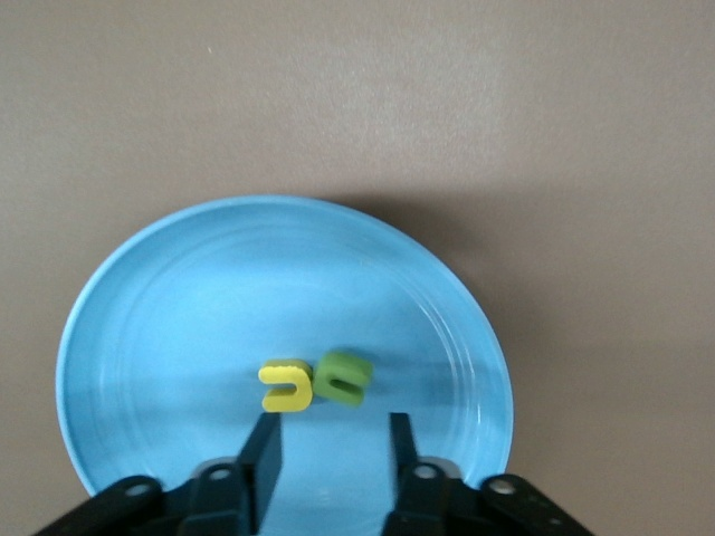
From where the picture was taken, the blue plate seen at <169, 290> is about 0.190m away.
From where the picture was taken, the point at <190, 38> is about 0.173m away.
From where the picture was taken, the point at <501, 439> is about 0.184m away.
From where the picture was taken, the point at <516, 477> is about 0.110m away.
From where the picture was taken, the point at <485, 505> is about 0.104m away.
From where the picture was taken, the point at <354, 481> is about 0.212m away.
